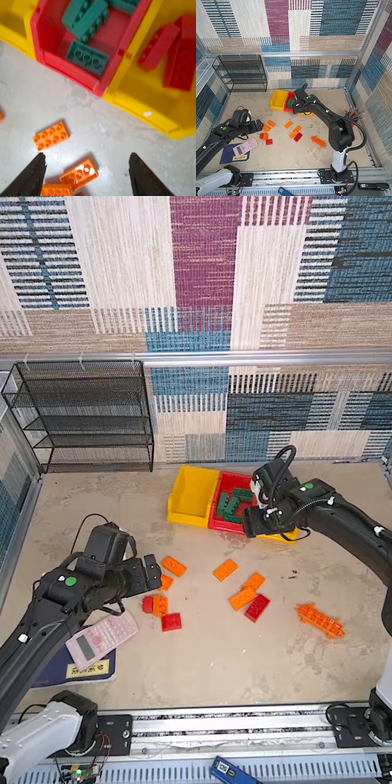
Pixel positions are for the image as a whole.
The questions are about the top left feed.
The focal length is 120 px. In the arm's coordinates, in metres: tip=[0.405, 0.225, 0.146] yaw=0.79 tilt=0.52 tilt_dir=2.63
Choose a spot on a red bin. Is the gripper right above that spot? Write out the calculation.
Red bin: at (50, 33)
Spot straight below the gripper: (96, 125)
Error right in the image ≈ -0.064 m
Error up in the image ≈ 0.137 m
Image right, in the arm's axes = (cos(yaw), sin(yaw)) = (cos(0.79), sin(0.79)) = (0.704, 0.710)
Image up, in the arm's axes = (-sin(yaw), cos(yaw)) = (-0.710, 0.704)
Move = error right × image right + error up × image up = -0.064 × (0.704, 0.710) + 0.137 × (-0.710, 0.704) = (-0.142, 0.051) m
Target = tip + move = (0.405, 0.225) + (-0.142, 0.051) = (0.263, 0.276) m
Distance to move = √((-0.142)² + 0.051²) = 0.151 m
Lined up (within 0.02 m)? 0.151 ≥ 0.02, so no
